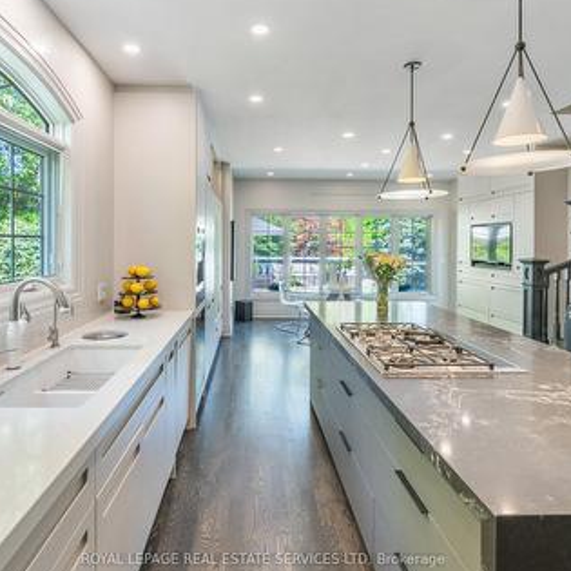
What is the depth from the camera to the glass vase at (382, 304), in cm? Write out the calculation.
Edges: (383, 281), (382, 322)
True size parallel to the image plane ≈ 31.9 cm
Size in the image = √((383 - 382)² + (322 - 281)²) = 41 px
Focal length ≈ 410 px
Depth = focal length · true size / size in the image = 410 · 31.9 / 41 = 319.0 cm
